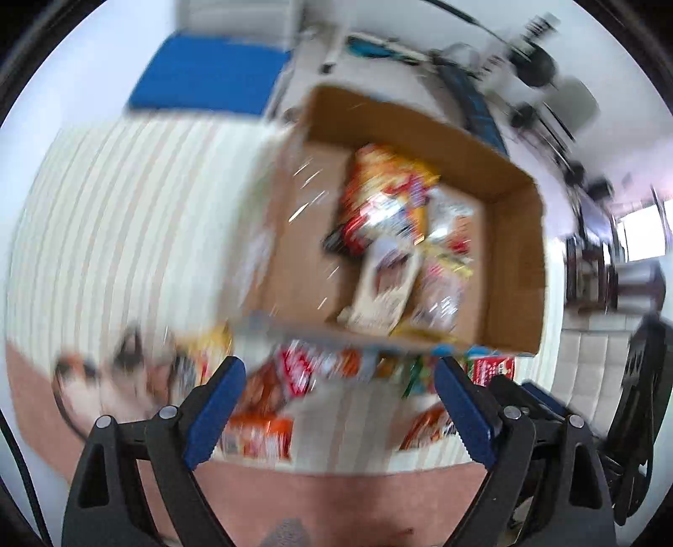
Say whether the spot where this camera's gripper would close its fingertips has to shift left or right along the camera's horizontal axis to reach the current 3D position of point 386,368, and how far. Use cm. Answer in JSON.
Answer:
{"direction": "right", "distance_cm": 5.5}

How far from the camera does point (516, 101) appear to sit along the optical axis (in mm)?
1369

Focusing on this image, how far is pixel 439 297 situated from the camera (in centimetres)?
28.9

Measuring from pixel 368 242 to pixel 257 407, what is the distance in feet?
0.74

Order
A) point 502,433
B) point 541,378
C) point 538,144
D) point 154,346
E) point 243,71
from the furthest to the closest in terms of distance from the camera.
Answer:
1. point 538,144
2. point 243,71
3. point 541,378
4. point 154,346
5. point 502,433

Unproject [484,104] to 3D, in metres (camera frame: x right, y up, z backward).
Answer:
(0.975, 1.219, -1.236)

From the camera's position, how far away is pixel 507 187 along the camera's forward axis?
315 mm

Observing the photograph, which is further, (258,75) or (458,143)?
(258,75)

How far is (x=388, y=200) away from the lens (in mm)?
279

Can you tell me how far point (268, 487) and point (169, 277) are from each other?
0.980 feet

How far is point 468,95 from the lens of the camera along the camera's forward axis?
1.20 meters

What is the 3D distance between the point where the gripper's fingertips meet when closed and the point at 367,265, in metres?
0.15

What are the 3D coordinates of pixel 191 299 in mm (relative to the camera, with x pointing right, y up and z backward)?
(-174, -19, -261)

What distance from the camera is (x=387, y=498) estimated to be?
0.28 m

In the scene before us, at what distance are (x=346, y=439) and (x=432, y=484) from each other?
0.19 meters

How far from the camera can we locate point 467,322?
33.9 centimetres

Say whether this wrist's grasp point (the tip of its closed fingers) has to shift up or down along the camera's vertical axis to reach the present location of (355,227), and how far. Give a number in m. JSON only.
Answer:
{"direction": "up", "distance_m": 0.094}

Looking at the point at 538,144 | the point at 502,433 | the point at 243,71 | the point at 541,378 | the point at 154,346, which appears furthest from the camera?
the point at 538,144

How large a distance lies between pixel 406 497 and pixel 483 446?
1.181 feet

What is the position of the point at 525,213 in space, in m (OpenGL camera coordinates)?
(0.282, 0.106, -0.310)

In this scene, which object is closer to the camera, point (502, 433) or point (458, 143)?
point (502, 433)

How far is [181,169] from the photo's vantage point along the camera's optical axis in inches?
10.54

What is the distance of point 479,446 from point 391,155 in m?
0.32

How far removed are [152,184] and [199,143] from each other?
0.09 metres

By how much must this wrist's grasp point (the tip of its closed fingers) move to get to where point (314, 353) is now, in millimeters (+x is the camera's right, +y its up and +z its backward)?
(-31, -45, -150)

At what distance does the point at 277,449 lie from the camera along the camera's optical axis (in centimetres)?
25.3

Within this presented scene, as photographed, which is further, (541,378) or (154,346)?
(541,378)
